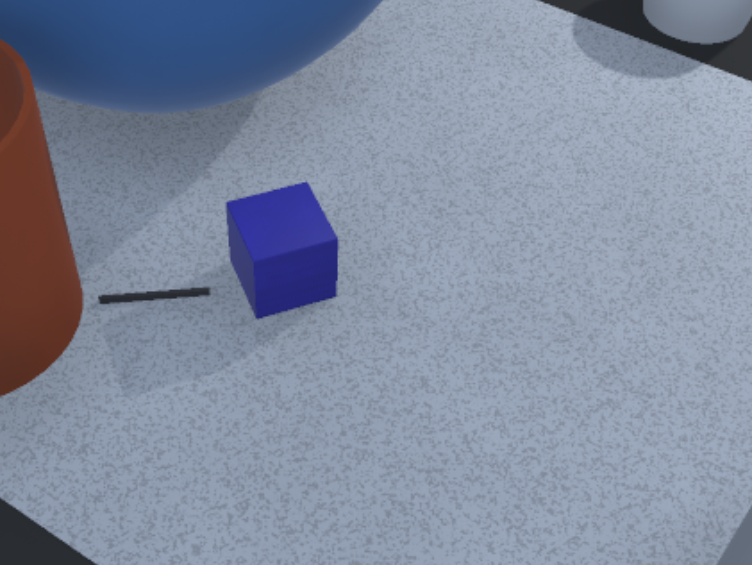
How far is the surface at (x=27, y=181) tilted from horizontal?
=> 90°.
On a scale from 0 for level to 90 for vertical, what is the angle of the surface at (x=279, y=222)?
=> 0°.
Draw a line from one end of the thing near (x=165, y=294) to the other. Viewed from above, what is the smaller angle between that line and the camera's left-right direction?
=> 8°.
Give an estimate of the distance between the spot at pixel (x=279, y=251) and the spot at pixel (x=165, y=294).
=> 55 mm.
